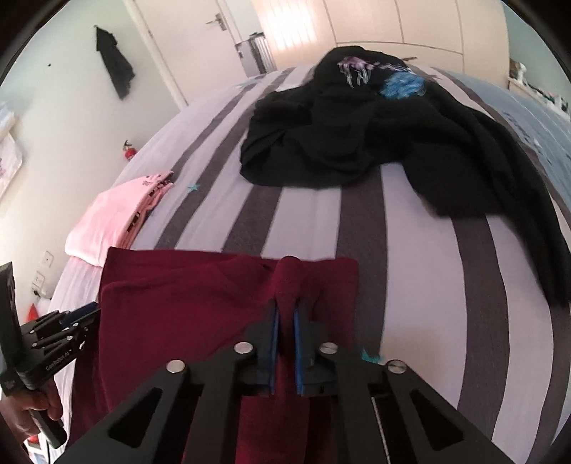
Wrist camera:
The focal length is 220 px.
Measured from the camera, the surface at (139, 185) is 12.1 inches away.
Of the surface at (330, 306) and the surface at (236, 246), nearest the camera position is the surface at (330, 306).
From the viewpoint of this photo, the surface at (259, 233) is 7.6 inches away.
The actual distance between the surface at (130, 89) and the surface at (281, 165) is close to 84.2 inches.
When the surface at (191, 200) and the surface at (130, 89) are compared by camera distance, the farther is the surface at (130, 89).
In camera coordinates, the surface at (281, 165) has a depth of 9.1 inches.
